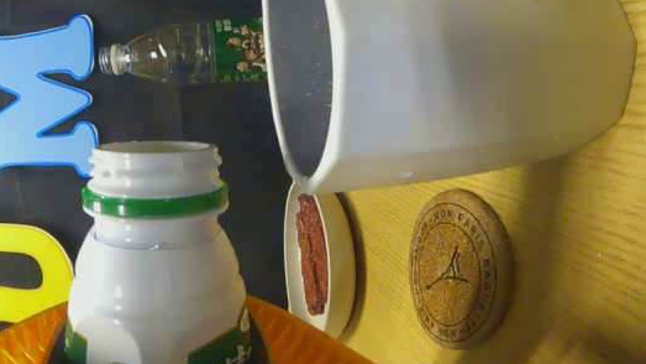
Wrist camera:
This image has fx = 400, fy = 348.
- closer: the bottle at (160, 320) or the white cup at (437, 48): the white cup
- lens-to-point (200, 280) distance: 9.8 cm
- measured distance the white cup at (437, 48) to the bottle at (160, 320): 9.2 cm
